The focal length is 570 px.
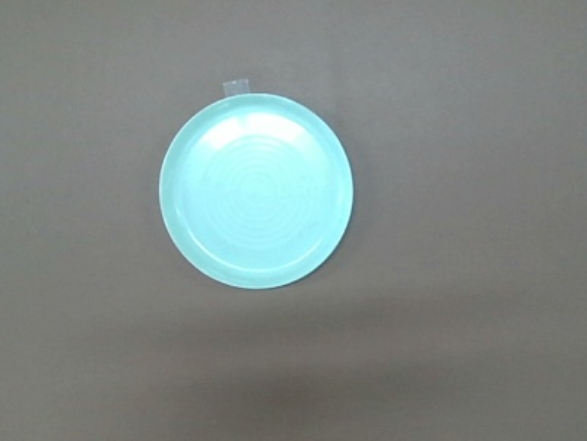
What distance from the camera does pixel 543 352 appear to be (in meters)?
0.56

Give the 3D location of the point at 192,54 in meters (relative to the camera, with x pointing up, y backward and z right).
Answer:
(0.158, -0.548, -0.097)

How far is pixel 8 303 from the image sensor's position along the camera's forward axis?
0.57 meters

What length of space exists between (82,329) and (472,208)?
0.41 m

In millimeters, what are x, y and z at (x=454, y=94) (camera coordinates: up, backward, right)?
(119, -545, 153)

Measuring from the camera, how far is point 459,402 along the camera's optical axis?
569 mm

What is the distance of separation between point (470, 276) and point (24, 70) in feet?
1.58

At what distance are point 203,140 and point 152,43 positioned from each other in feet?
0.34

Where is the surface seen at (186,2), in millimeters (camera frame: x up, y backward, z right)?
(206, -544, -102)

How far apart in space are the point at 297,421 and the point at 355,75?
35.1cm

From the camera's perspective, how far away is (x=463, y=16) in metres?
0.54

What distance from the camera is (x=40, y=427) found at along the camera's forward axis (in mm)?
583

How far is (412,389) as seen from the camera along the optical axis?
0.57 m

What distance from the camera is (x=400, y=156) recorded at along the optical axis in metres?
0.55

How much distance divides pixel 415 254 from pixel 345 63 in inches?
7.72

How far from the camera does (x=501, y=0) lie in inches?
21.15

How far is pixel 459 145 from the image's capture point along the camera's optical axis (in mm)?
549

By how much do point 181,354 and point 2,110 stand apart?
30.1 cm
